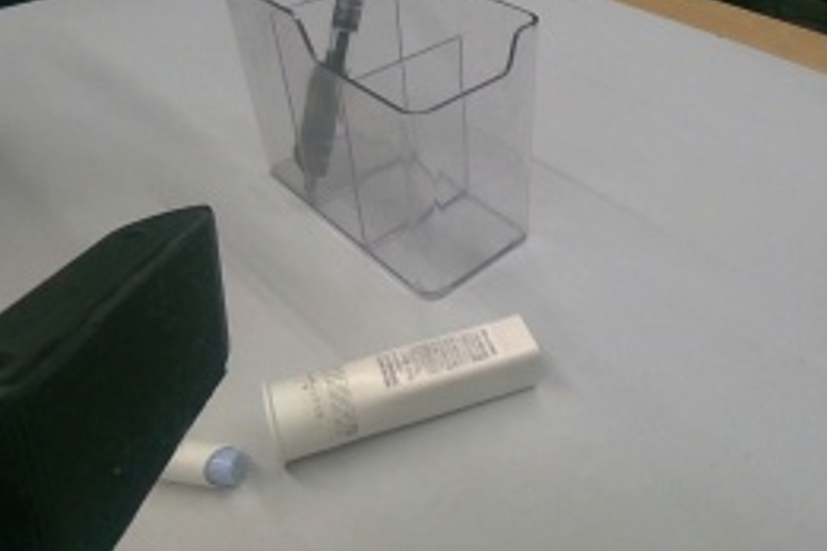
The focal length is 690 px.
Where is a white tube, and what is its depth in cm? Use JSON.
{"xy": [400, 384], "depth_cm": 21.5}
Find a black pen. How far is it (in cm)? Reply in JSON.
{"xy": [327, 77], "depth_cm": 24.7}
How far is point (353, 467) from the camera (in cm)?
21.6
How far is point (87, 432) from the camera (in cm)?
6.2
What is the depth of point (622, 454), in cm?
21.9
